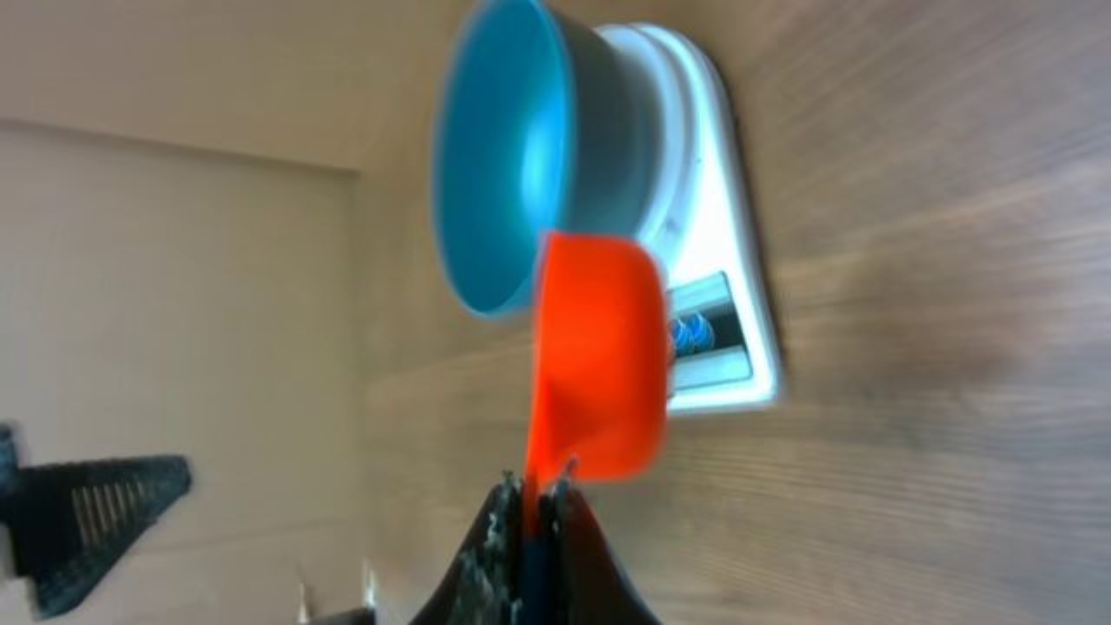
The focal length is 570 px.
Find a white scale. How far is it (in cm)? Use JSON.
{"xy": [696, 226], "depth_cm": 28.0}
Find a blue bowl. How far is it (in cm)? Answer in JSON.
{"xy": [542, 157], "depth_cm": 37.0}
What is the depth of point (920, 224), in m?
0.213
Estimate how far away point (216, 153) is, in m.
0.876
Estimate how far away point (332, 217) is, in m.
0.972
